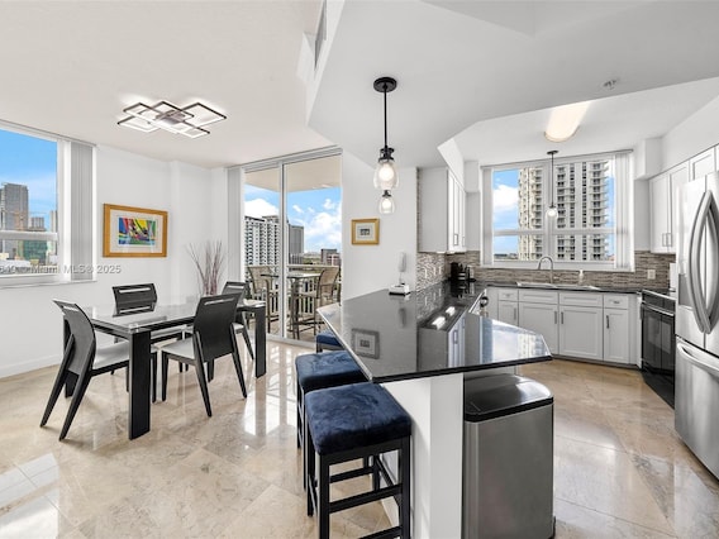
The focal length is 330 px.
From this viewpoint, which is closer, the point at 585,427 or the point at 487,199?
the point at 585,427

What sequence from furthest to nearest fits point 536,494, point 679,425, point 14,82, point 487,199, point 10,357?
point 487,199 → point 10,357 → point 14,82 → point 679,425 → point 536,494

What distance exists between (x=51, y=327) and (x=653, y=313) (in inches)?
251

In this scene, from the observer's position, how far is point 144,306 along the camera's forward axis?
11.3 ft

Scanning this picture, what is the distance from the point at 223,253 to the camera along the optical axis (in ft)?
17.6

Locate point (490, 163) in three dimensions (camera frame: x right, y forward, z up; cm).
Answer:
(185, 468, 149)

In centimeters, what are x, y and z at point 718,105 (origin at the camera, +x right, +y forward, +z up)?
(286, 262, 131)

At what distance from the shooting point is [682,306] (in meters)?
2.16

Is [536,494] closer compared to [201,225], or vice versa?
[536,494]

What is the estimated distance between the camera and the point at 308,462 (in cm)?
160

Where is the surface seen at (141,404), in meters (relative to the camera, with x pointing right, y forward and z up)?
(-1.53, 2.36, -0.94)

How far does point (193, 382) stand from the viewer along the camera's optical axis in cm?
331

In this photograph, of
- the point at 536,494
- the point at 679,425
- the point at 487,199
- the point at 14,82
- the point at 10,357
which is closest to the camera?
the point at 536,494

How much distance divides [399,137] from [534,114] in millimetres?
1426

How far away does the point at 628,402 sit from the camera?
2.83m

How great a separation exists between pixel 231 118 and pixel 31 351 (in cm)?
334

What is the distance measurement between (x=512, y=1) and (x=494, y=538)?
2043 mm

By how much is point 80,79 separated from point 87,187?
1961 mm

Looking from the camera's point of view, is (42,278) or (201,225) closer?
(42,278)

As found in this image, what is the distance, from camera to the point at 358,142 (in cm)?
266

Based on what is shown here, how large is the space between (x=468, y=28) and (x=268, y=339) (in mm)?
4505

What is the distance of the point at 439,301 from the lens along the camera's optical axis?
263 centimetres

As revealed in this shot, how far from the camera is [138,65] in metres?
2.41
